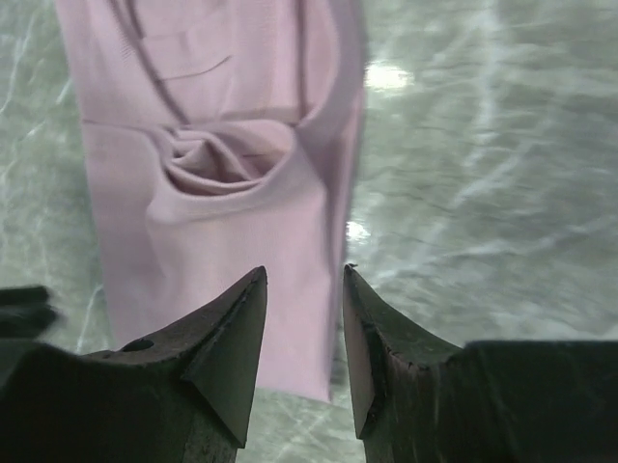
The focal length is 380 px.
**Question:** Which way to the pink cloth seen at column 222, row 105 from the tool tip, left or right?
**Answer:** Left!

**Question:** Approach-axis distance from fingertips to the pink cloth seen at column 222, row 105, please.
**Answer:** Still 0.125 m.

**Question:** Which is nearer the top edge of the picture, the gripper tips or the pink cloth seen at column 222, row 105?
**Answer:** The pink cloth seen at column 222, row 105 is nearer the top of the picture than the gripper tips.

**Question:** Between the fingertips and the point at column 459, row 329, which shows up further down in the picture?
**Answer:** In the picture, the point at column 459, row 329 appears further down.

